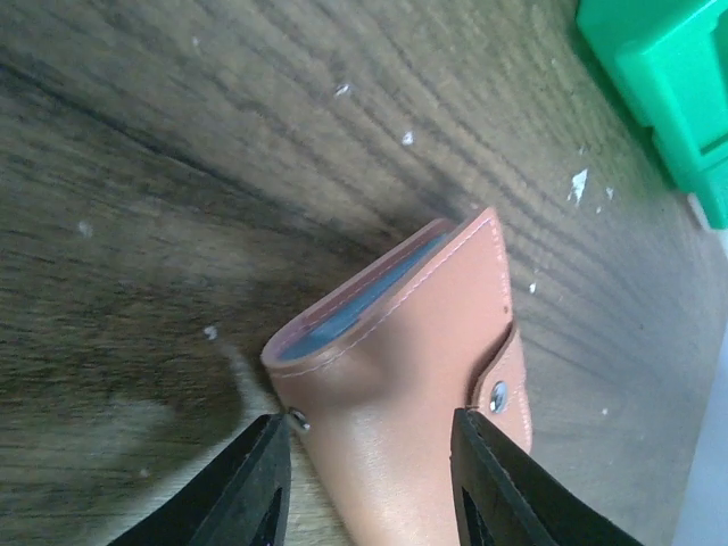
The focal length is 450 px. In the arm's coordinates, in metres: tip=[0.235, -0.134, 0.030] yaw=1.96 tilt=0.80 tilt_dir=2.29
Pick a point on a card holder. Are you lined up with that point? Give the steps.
Card holder: pixel (413, 341)
Going straight down, the gripper lands at: (356, 431)
Offset right in the image: about 0.018 m
Offset up in the image: about 0.017 m
Image right, in the arm's axes = (cos(yaw), sin(yaw)) = (cos(1.96), sin(1.96)) = (-0.379, 0.925)
Image up, in the arm's axes = (-sin(yaw), cos(yaw)) = (-0.925, -0.379)
Move = offset right * image right + offset up * image up = 0.018 * (-0.379, 0.925) + 0.017 * (-0.925, -0.379) = (-0.023, 0.010) m
Target = tip + move = (0.235, -0.134) + (-0.023, 0.010) = (0.212, -0.124) m
Distance to move = sqrt((-0.023)^2 + 0.010^2) = 0.025 m
Lined up (within 0.02 m)? 0.025 >= 0.02, so no
